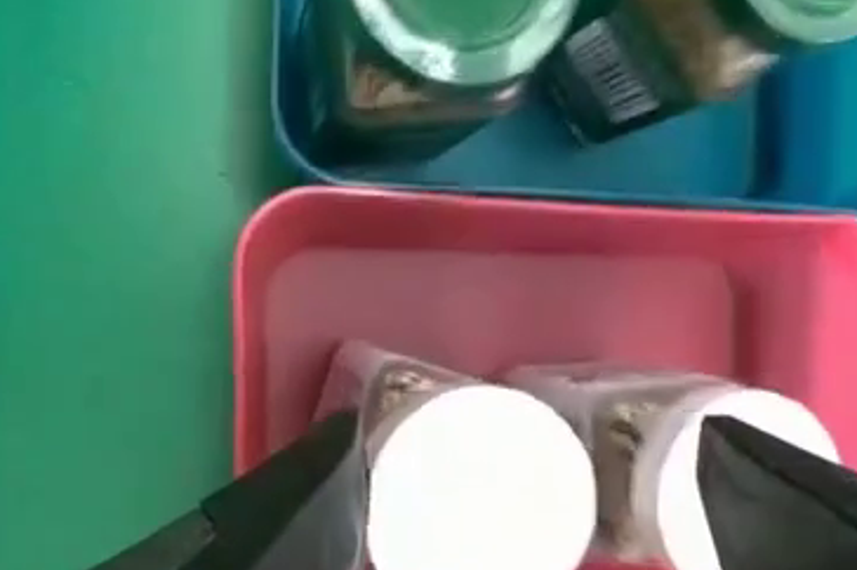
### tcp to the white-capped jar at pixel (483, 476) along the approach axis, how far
1.1 in

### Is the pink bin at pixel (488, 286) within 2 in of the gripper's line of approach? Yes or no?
Yes

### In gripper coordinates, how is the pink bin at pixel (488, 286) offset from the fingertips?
Left by 0.2 in, down by 1.0 in, forward by 5.6 in

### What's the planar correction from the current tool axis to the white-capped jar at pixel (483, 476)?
Left by 0.3 in, down by 0.9 in

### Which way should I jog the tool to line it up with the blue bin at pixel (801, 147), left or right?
Right

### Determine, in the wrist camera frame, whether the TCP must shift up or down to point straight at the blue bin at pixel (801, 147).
Up

